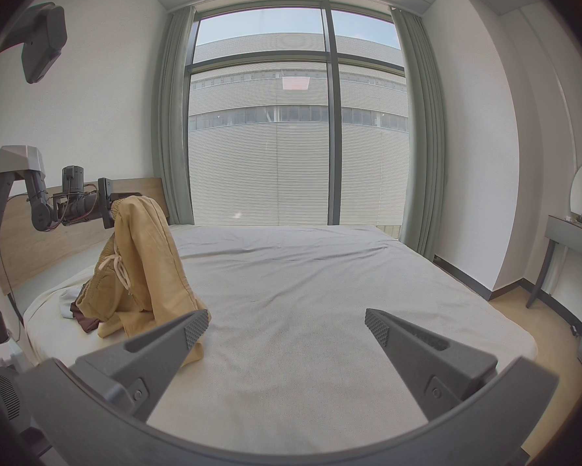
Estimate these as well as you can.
[request] In this picture, how far from the camera is the point at (x=336, y=130)? Measure in cm.
[reply] 127.1 cm
[request] Tell me whether the point at (x=273, y=383) is closer to the camera than the point at (x=218, y=299). Answer yes or no.
[reply] yes
[request] Given 20 cm, is the point at (x=298, y=339) nearer the camera than that? Answer yes or no.
[reply] no
[request] Estimate how far from the lens the point at (x=154, y=127) is. Measure in cm.
[reply] 113.7 cm
[request] Looking at this photo, what's the depth of the point at (x=251, y=373)? Measure in cm.
[reply] 30.6 cm
